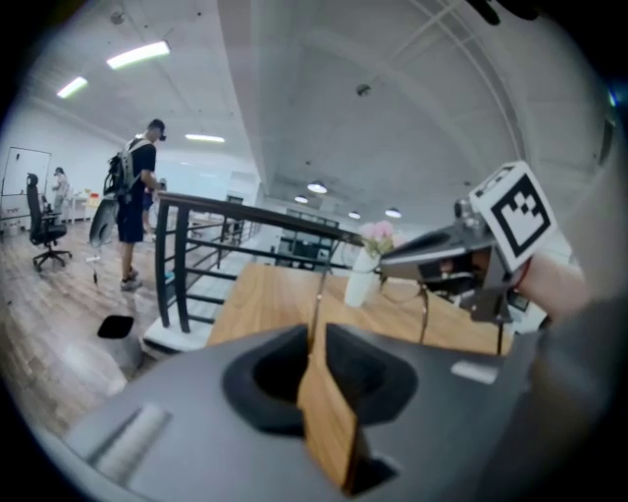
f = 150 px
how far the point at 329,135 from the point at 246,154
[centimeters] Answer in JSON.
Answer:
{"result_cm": 255}
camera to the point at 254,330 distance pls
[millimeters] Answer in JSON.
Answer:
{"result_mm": 264}
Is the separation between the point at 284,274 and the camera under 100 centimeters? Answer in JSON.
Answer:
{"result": true}
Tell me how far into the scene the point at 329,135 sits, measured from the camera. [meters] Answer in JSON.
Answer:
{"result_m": 2.93}
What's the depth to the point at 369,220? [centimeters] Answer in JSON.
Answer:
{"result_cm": 669}
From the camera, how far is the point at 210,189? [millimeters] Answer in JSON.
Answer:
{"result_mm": 3769}
